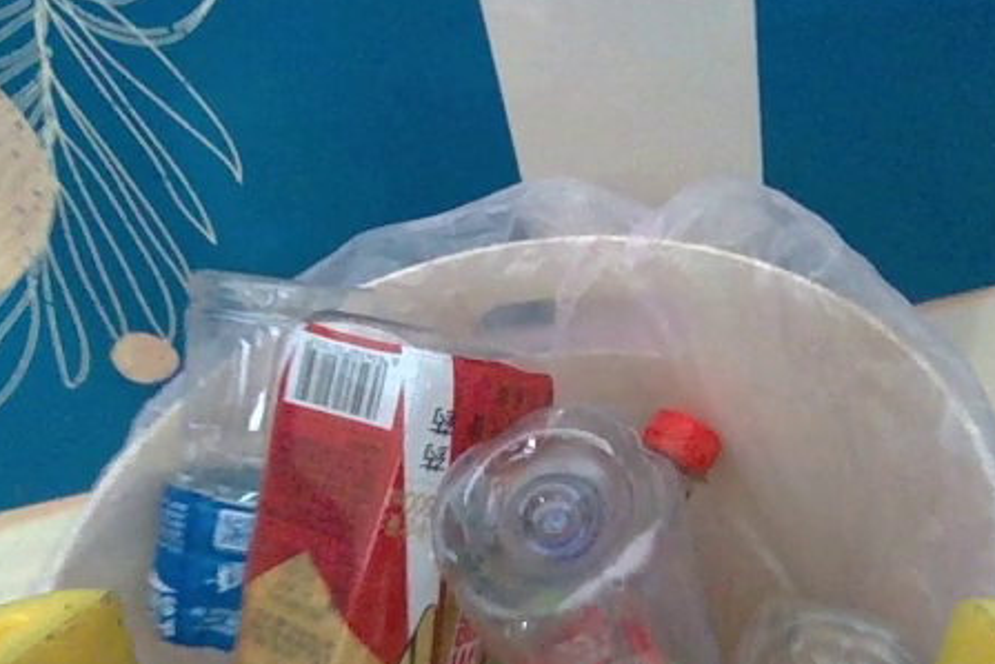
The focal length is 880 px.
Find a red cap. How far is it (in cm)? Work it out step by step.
Location: (676, 436)
Edges: (654, 419), (715, 463)
Size in pixels = √((715 - 654)² + (463 - 419)²) = 75 px
True size ≈ 3.2 cm
Depth = focal length · true size / size in pixels = 880 · 3.2 / 75 = 37.5 cm
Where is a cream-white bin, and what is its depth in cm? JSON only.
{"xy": [865, 478], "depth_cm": 31.3}
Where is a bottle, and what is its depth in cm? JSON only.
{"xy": [563, 551], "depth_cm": 18.9}
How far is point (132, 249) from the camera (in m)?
0.445
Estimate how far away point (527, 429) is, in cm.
19.8
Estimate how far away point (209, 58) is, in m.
0.392
